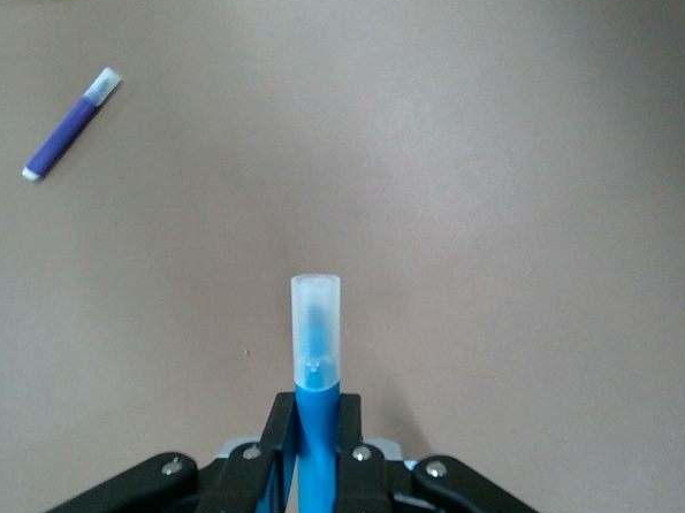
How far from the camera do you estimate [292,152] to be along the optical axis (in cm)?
36.8

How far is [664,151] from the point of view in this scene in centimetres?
28.8

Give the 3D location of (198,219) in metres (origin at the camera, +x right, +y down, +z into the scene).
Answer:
(-0.123, -0.032, 0.382)

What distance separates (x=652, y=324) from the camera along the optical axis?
10.69 inches

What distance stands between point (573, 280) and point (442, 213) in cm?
9.8

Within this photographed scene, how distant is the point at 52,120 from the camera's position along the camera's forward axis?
1.491 ft

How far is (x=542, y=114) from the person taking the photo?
0.315m

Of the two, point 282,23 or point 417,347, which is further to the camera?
point 282,23

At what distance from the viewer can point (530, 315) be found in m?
0.293

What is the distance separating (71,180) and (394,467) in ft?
1.434

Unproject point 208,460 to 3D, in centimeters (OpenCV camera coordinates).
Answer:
(-10.2, 15.6, 33.9)

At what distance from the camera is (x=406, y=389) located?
30.7 cm

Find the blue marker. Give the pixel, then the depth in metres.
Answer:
[314,328], 0.143 metres

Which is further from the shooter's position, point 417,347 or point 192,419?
point 192,419

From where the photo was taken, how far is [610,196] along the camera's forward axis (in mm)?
292

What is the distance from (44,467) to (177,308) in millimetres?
181

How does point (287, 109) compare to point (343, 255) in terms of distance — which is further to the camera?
point (287, 109)

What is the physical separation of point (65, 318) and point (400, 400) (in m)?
0.310
